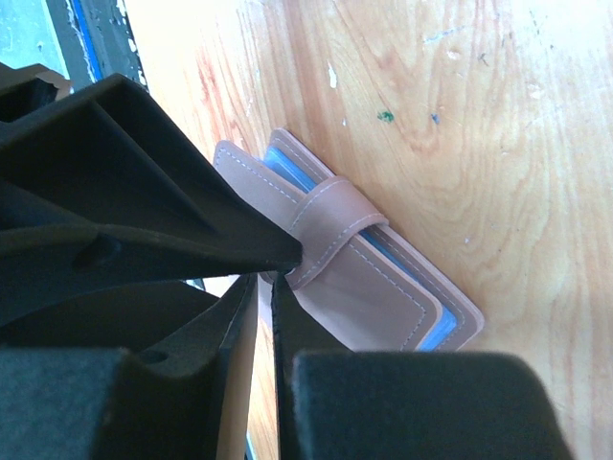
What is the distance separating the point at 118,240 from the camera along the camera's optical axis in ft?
0.251

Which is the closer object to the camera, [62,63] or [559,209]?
[559,209]

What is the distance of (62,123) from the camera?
8.6 centimetres

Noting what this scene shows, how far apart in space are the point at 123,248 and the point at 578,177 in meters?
0.105

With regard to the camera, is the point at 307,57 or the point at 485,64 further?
the point at 307,57

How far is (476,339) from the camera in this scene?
0.133 m

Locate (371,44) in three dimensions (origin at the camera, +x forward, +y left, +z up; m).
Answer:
(0.130, -0.020, 0.058)

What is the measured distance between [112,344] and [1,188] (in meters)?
0.065

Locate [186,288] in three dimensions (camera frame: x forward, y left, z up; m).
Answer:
(0.151, 0.045, -0.022)

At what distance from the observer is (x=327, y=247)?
0.452ft

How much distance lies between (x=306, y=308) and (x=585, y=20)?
11.0cm

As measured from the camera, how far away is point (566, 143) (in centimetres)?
10.2

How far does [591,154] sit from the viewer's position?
0.099 meters

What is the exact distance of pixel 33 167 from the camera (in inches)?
3.16

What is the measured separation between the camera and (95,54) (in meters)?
0.279

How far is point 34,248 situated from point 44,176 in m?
0.035

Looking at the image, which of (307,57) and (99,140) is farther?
(307,57)

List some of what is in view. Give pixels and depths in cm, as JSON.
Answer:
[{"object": "card holder", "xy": [374, 287], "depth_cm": 12.9}]
